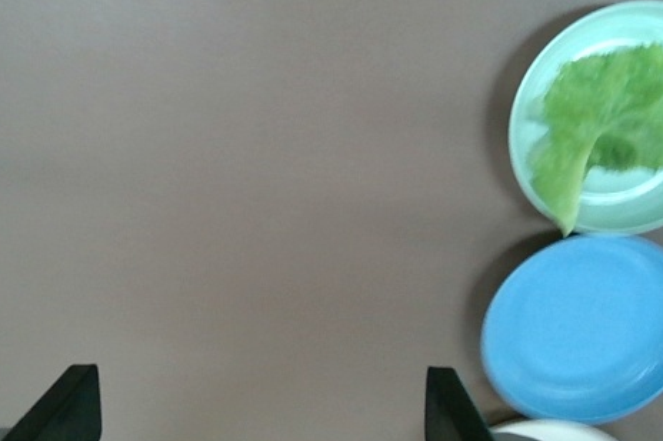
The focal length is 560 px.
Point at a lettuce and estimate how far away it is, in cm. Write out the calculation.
Pixel: (617, 110)
Edges: (569, 61), (634, 167)
Size in pixels = √((634 - 569)² + (167 - 61)²) = 124 px
True size ≈ 10.9 cm
Distance from the camera = focal length · true size / size in pixels = 560 · 10.9 / 124 = 49.2 cm
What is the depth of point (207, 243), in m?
0.530
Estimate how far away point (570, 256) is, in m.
0.513
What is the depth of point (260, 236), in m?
0.526
